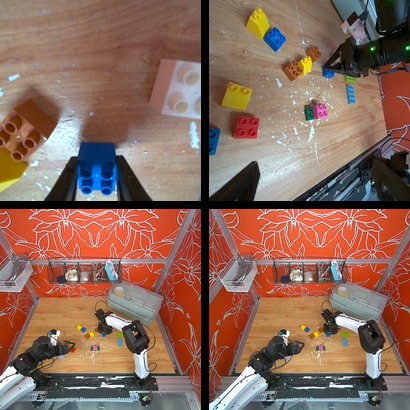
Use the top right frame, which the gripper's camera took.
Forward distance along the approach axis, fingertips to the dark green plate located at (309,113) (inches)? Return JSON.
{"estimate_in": 7.0}
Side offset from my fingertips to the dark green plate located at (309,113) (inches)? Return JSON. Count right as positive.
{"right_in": -0.5}
